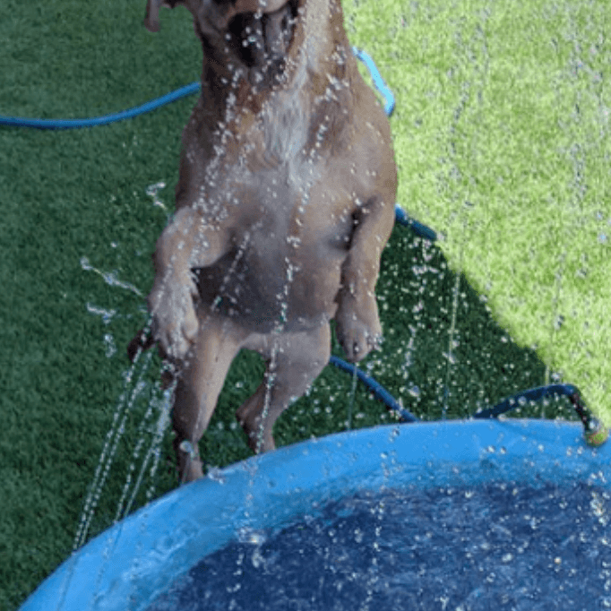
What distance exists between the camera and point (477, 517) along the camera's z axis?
2.53m

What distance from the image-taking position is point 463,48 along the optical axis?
17.5 feet

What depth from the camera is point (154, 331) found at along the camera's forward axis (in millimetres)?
2033

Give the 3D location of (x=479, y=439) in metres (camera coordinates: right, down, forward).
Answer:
(0.39, 0.30, 2.66)

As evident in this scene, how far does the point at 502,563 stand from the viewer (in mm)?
2434

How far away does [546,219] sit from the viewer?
428 centimetres

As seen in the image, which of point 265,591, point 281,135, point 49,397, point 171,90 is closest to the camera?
point 281,135

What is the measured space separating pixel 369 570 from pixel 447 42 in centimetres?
342

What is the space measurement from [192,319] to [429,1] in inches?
155

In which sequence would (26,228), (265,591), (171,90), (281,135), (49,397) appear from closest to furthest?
1. (281,135)
2. (265,591)
3. (49,397)
4. (26,228)
5. (171,90)

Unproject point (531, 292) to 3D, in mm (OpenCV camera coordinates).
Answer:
(738, -42, 3916)

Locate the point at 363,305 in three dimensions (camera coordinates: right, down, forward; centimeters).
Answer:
(10, 0, 214)

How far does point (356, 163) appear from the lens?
2.08 m

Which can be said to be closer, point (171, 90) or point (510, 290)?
point (510, 290)

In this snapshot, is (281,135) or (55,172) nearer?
(281,135)

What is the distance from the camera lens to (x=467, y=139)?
15.5ft

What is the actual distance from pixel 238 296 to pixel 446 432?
27.6 inches

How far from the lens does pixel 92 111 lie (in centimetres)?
498

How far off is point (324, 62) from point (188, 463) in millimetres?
1028

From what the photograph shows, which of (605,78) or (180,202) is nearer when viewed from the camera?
(180,202)

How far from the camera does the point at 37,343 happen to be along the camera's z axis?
3.65 meters

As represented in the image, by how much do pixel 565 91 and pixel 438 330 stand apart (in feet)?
5.64

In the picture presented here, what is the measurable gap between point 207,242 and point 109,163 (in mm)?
2626
